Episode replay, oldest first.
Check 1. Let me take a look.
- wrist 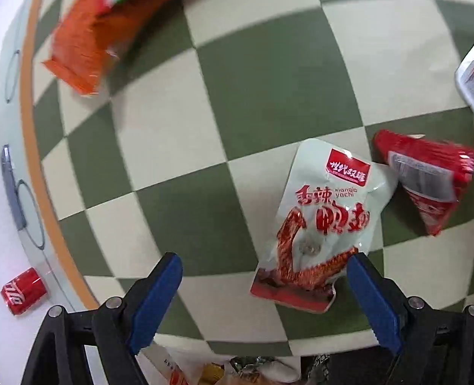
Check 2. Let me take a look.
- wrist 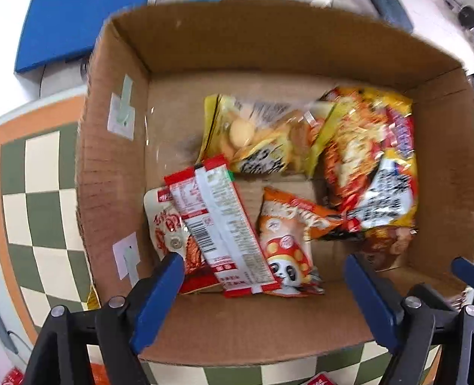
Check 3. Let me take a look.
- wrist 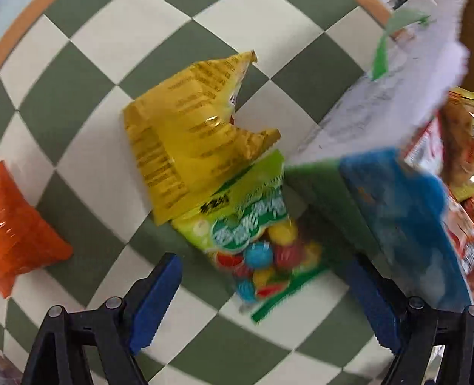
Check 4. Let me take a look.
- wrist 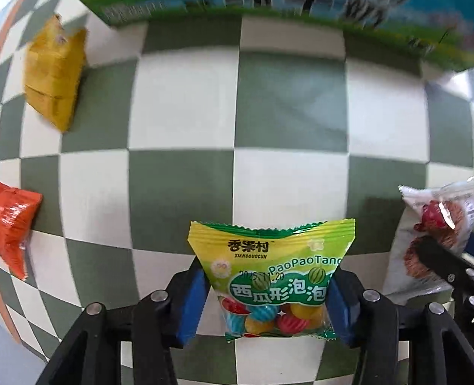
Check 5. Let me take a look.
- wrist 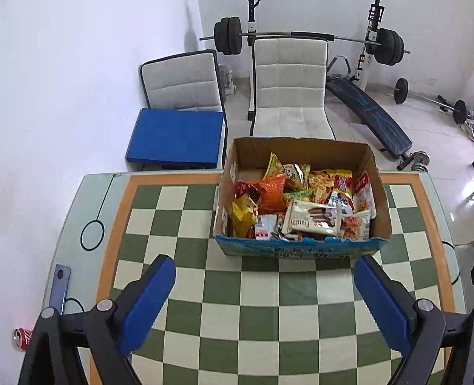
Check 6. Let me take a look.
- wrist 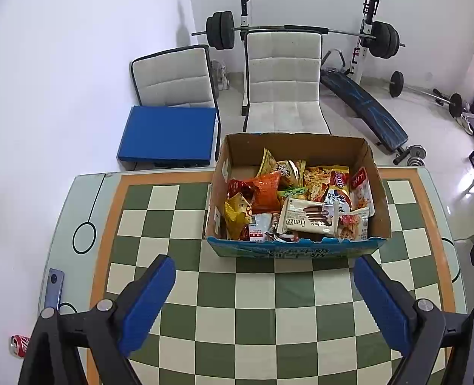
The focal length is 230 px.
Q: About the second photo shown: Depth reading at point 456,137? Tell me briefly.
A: Measured from the camera, point 456,137 is 15 cm away.
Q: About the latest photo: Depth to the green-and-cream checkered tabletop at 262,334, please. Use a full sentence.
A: The green-and-cream checkered tabletop at 262,334 lies at roughly 38 cm from the camera.
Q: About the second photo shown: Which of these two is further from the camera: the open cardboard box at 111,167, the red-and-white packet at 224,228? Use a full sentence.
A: From the camera's viewpoint, the farther of the open cardboard box at 111,167 and the red-and-white packet at 224,228 is the red-and-white packet.
